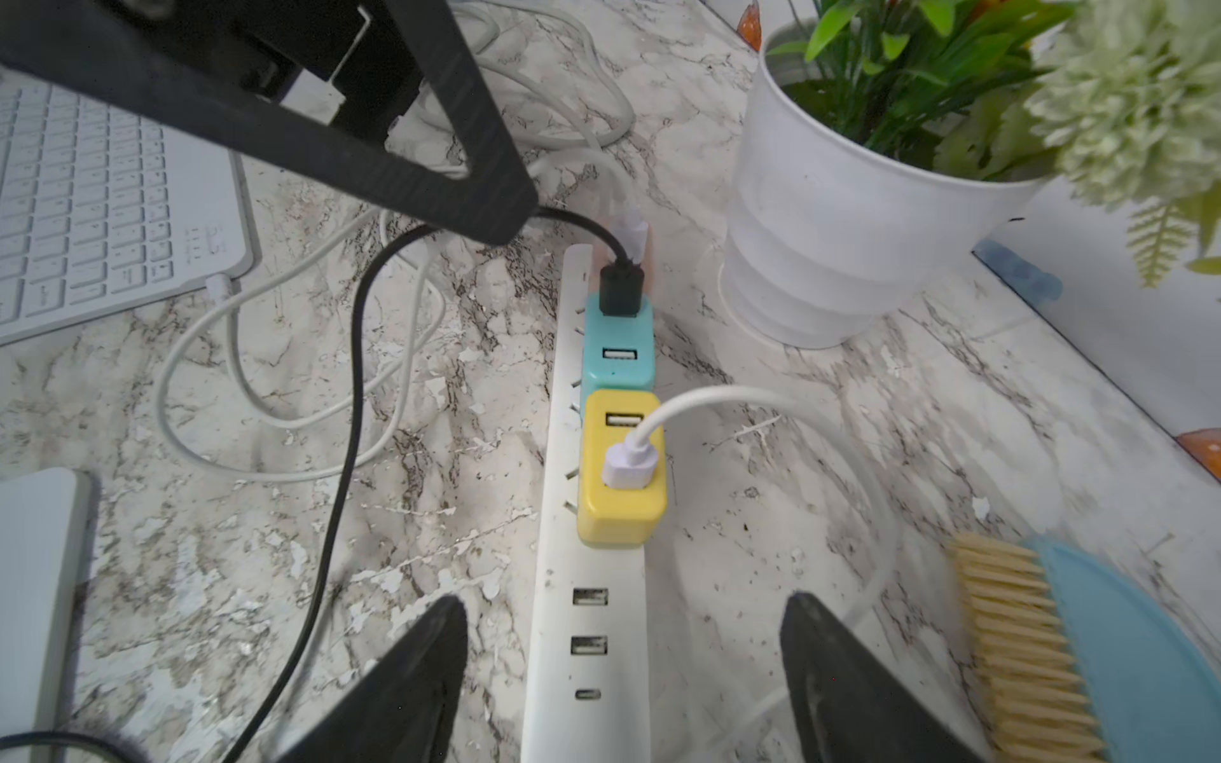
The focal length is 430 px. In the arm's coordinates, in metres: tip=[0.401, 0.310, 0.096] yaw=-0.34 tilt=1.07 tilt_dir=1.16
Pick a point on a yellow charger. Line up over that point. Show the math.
Yellow charger: pixel (617, 515)
Where the gripper would land: (594, 645)
Gap right in the image: about 0.003 m
Gap up in the image: about 0.028 m
Image right, in the arm's axes = (cos(yaw), sin(yaw)) = (cos(-0.34), sin(-0.34)) = (0.943, -0.333)
Image up, in the arm's axes = (-sin(yaw), cos(yaw)) = (0.333, 0.943)
Move = gap right * image right + gap up * image up = 0.003 * (0.943, -0.333) + 0.028 * (0.333, 0.943) = (0.012, 0.025) m
Goal = tip + move = (0.401, 0.310) + (0.012, 0.025) = (0.413, 0.335) m
Length of the move = sqrt(0.012^2 + 0.025^2) = 0.028 m
Lined up before the move (within 0.02 m)? 0.028 >= 0.02, so no
